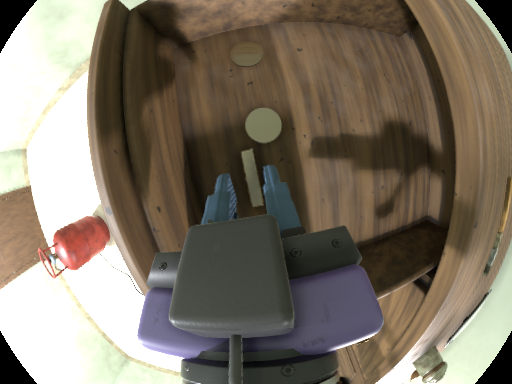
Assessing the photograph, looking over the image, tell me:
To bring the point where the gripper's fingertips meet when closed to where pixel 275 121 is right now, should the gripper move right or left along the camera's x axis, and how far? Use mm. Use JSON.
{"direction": "right", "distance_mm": 33}

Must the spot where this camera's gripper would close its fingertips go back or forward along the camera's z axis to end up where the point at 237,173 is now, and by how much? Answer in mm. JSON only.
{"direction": "forward", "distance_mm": 90}

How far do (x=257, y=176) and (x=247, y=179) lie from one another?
0.55 inches

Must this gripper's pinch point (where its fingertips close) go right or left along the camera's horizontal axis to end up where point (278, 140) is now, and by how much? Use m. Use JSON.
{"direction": "right", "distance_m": 0.038}

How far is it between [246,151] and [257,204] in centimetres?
7.4

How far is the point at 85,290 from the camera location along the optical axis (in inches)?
46.77

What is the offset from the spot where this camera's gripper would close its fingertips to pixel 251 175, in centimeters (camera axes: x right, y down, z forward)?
(0.0, -1.4, 7.7)

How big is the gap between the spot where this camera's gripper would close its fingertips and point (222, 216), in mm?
58

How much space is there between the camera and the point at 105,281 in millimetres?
1088

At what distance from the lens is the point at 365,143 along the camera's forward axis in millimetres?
233

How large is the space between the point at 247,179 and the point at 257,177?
0.014m

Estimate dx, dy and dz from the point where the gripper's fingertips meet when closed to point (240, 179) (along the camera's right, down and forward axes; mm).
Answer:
(-16, -9, 92)

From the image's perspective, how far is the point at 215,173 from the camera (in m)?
0.249

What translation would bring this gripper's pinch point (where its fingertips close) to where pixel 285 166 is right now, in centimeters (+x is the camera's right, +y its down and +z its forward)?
(4.8, -2.8, 8.7)

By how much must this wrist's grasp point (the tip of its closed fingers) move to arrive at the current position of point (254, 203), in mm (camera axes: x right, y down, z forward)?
(4, 24, 85)

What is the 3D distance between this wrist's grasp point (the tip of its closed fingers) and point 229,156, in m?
0.100

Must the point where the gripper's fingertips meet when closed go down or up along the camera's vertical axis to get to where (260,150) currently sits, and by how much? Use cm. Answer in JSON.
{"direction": "up", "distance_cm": 4.9}

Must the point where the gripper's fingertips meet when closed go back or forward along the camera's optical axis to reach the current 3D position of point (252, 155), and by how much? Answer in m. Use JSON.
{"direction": "forward", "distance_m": 0.071}

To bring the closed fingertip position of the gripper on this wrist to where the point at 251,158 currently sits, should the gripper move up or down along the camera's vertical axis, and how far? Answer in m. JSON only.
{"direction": "up", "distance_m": 0.036}

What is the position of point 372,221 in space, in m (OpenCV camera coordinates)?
(0.206, 0.052, 0.261)
